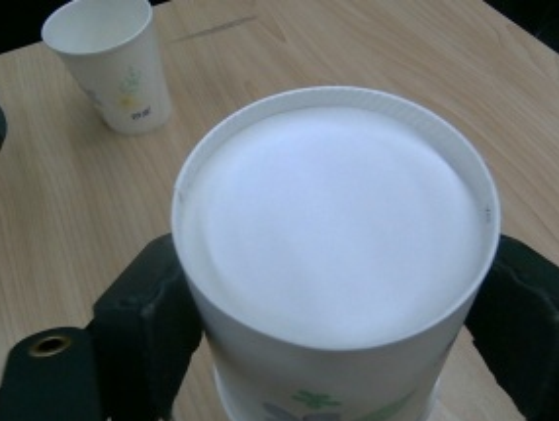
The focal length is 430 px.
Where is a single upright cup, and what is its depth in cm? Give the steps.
Position in the image: (110, 61)
Edge pixels: (73, 74), (161, 56)
Size in pixels = sqrt((161 - 73)^2 + (74 - 56)^2) = 90 px
True size ≈ 6.0 cm
Depth = focal length * true size / size in pixels = 430 * 6.0 / 90 = 28.7 cm
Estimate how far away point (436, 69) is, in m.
0.360
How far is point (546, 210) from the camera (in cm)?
27.9
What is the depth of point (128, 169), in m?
0.318
